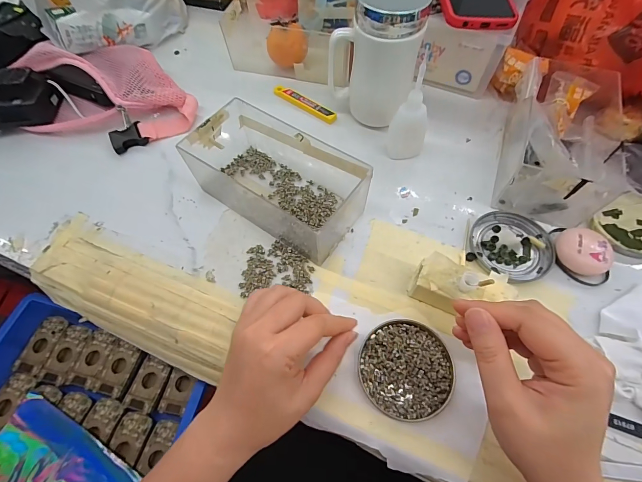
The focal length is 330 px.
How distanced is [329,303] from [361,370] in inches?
2.60

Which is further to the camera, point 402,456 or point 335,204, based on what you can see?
point 335,204

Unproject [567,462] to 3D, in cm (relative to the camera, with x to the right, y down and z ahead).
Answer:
(13.4, 12.0, 17.7)

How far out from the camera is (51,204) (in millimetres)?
383

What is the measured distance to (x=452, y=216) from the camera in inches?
14.17

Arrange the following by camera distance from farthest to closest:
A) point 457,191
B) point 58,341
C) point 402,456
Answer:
point 58,341 → point 457,191 → point 402,456

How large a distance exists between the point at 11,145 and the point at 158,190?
221 millimetres

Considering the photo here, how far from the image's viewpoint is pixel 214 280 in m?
0.330

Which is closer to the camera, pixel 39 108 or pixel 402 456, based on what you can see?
pixel 402 456

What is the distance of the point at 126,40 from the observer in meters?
0.497

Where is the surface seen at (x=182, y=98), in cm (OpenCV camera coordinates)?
(-18.6, -19.1, 43.9)

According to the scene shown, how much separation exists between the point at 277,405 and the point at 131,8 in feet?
1.931

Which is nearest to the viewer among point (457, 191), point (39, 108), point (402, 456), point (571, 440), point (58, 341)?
point (571, 440)

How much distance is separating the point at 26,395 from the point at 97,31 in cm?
57.5

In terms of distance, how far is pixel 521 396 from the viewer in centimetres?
19.2

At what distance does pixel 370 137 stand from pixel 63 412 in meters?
0.630

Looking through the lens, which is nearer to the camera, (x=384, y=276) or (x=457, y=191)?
(x=384, y=276)

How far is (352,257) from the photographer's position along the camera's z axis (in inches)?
13.32

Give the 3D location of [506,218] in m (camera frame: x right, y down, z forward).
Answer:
(0.201, -0.024, 0.355)

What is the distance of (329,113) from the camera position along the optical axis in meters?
0.431

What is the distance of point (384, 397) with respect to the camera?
26.9 centimetres

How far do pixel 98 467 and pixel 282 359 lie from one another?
476 mm

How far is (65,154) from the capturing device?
0.422 m
